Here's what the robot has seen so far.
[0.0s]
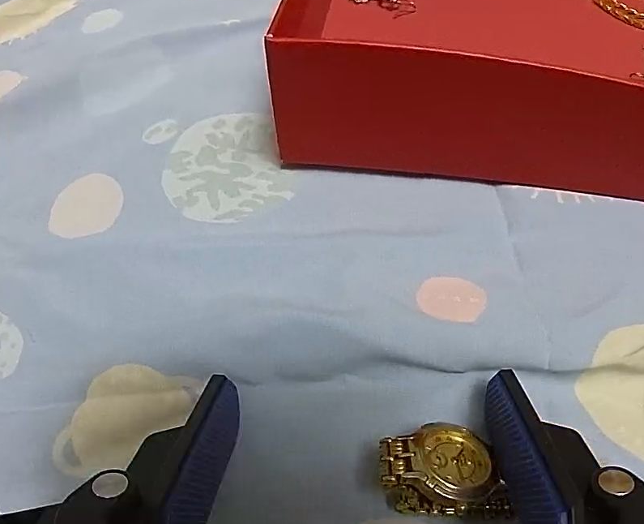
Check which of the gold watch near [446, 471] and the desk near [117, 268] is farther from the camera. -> desk
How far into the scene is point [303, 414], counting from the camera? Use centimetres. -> 12.0
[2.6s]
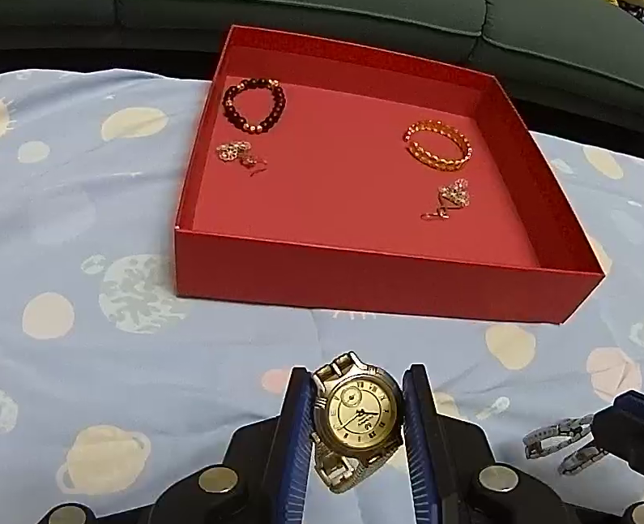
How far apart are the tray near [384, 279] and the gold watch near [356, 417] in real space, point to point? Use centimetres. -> 14.2
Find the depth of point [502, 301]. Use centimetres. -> 27.1
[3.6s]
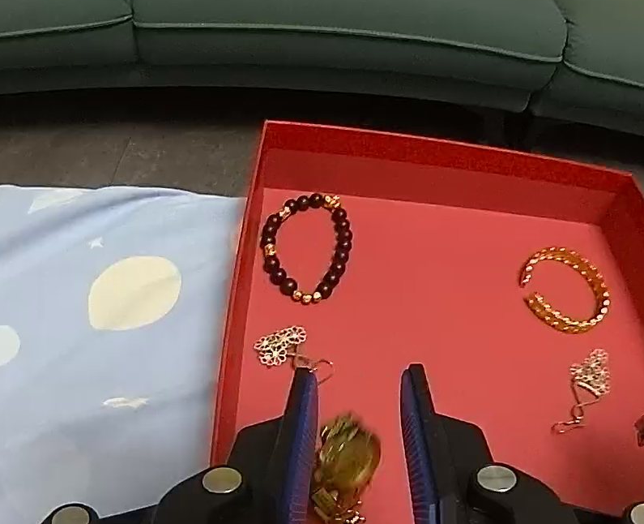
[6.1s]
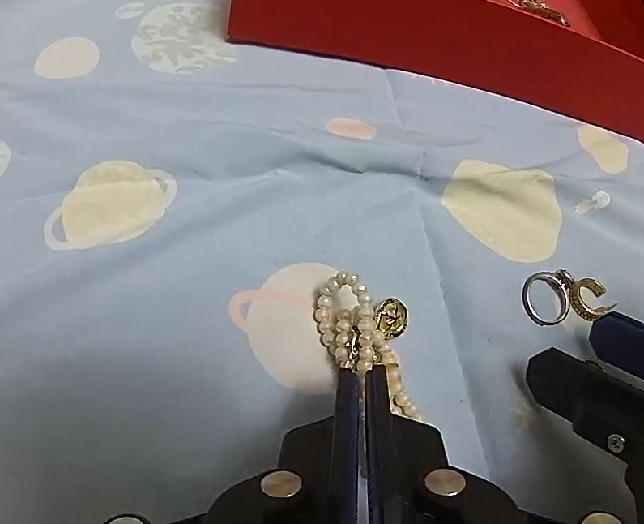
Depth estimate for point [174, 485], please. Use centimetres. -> 11.9
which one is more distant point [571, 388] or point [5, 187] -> point [5, 187]
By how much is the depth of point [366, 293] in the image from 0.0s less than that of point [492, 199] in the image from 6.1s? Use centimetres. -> 4.9
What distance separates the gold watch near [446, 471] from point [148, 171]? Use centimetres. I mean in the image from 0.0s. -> 13.6
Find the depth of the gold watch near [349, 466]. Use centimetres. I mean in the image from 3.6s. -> 12.9
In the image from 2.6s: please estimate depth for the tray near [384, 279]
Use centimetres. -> 25.0
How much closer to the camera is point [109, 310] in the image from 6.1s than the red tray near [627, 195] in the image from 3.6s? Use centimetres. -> 14.5
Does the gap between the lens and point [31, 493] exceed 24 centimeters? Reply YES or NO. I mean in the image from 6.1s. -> NO
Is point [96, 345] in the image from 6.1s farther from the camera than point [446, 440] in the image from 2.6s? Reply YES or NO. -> YES
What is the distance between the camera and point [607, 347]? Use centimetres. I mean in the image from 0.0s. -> 12.1
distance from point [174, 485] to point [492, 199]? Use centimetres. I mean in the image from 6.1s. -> 15.0
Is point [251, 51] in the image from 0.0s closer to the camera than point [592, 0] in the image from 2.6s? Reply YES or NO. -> YES
